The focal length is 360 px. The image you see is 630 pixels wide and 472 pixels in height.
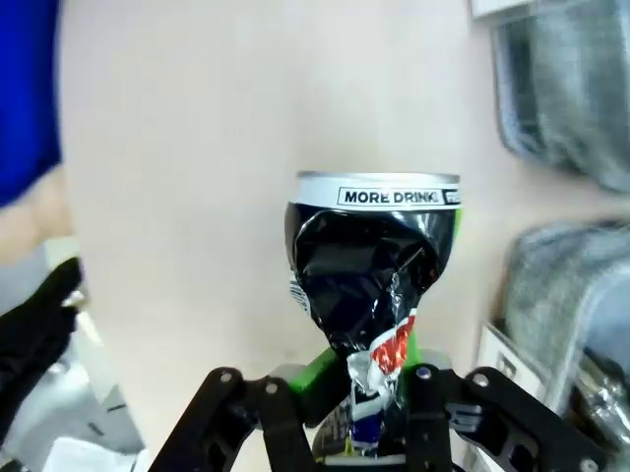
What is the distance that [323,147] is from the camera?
207mm

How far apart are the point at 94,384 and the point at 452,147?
1.74 metres

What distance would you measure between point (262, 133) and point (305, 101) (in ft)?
0.10

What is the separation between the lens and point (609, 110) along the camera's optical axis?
10.3 cm

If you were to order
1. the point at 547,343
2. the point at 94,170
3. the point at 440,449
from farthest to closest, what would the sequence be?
the point at 94,170
the point at 547,343
the point at 440,449

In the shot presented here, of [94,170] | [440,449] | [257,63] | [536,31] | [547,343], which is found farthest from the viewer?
[94,170]

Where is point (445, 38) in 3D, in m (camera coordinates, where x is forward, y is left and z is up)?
(0.180, -0.078, 0.121)

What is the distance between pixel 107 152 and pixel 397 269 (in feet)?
0.71

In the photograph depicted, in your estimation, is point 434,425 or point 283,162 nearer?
point 434,425

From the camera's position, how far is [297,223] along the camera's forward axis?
0.11 m

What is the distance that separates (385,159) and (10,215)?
0.31 meters

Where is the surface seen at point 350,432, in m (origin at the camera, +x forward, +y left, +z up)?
(0.104, -0.012, -0.062)

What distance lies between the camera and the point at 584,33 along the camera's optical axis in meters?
0.10

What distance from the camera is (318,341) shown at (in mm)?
247

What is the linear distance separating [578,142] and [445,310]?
14.2cm

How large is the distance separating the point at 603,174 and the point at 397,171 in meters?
0.12

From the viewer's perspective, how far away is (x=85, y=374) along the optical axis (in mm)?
1378

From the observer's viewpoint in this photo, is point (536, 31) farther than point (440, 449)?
Yes

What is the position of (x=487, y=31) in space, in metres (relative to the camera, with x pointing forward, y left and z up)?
(0.175, -0.106, 0.129)

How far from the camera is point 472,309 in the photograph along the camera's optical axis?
0.761 ft

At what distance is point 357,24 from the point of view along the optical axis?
0.594ft

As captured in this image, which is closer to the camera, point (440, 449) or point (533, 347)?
point (440, 449)

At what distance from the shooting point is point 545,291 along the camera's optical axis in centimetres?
16.9
